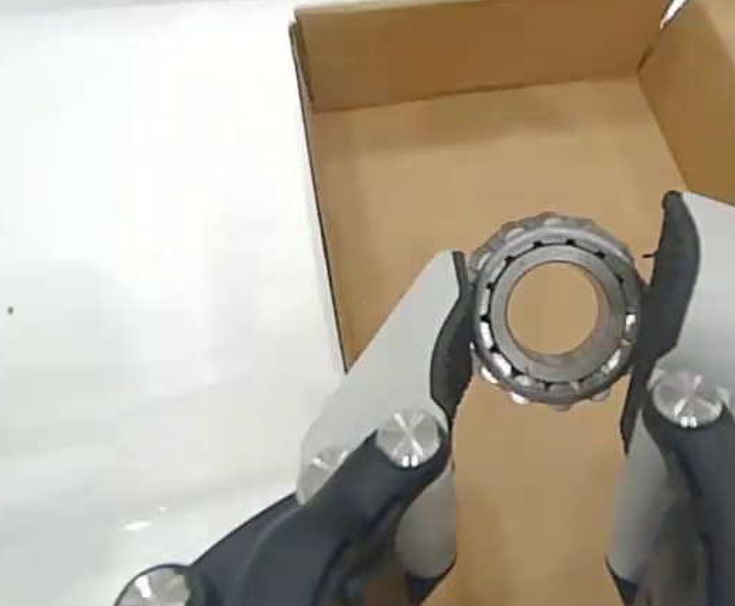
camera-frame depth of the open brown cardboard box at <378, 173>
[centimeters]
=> 36.7 centimeters
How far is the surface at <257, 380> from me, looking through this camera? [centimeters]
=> 33.1 centimeters
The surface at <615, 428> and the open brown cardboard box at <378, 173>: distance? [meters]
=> 0.180 meters
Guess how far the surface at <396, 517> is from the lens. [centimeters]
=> 8.6 centimeters
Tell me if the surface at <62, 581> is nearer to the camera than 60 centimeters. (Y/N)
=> Y
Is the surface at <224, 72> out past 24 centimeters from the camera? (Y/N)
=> Y
